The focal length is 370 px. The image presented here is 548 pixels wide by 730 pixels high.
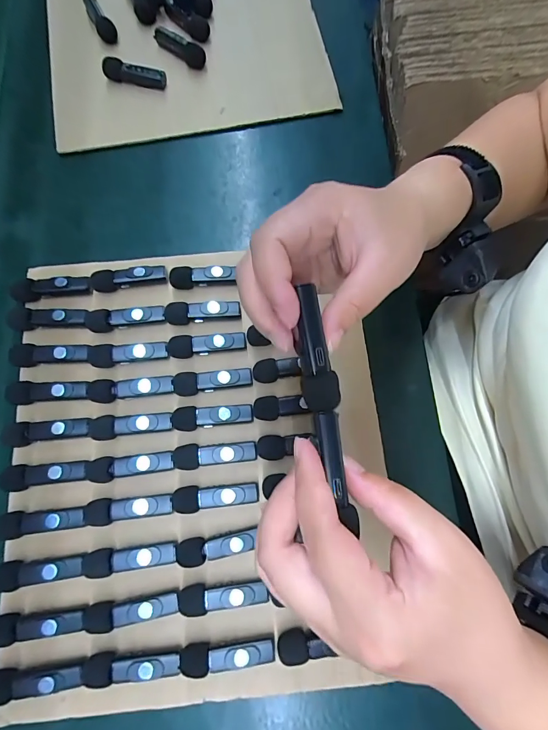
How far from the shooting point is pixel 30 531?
0.901 ft

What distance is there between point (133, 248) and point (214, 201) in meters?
0.091

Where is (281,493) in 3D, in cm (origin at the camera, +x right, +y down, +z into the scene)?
(0.4, 6.2, 18.0)

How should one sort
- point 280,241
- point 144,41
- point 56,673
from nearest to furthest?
point 280,241 < point 56,673 < point 144,41

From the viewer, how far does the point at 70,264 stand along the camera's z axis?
1.139 feet

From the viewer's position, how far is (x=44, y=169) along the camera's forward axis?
1.200ft

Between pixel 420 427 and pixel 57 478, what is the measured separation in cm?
29.2

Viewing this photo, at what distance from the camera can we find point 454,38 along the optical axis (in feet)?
1.795

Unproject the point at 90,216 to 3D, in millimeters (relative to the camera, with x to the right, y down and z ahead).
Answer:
(-175, -142, 356)

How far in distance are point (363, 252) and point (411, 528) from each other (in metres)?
0.134

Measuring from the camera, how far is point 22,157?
0.382 metres

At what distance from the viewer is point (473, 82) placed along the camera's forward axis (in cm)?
54.7

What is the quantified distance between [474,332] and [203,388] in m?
0.246

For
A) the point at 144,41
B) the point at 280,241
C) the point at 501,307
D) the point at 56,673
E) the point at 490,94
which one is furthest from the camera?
the point at 490,94

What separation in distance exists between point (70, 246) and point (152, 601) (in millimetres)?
309

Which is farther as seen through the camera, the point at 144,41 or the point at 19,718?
the point at 144,41

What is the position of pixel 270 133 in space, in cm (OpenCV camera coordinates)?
(-0.4, -23.7, 38.3)

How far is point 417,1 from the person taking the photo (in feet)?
1.826

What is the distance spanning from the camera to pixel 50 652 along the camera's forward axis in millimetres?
265

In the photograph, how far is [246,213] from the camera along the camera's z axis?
0.364m

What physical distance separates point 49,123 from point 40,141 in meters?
0.026

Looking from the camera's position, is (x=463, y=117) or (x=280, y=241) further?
(x=463, y=117)

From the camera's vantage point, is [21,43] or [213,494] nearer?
[213,494]
